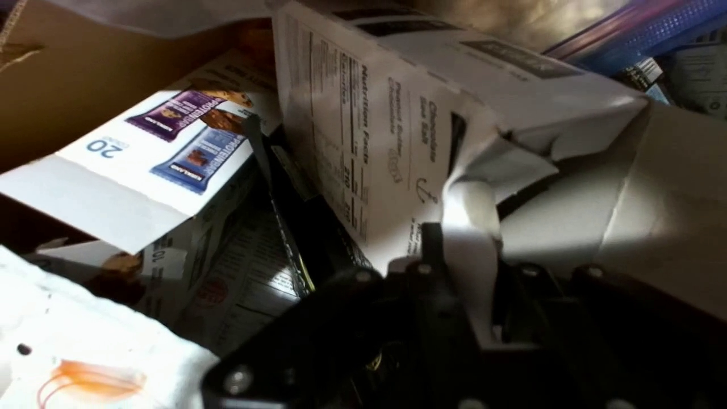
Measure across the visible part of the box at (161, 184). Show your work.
Real size ≈ 12.6 cm
Opposite edges: (123, 113), (207, 268)
Size in the image = sqrt((207 - 123)^2 + (268 - 113)^2) = 176 px
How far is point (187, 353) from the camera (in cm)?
22.7
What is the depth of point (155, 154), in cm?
25.9
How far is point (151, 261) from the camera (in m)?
0.244
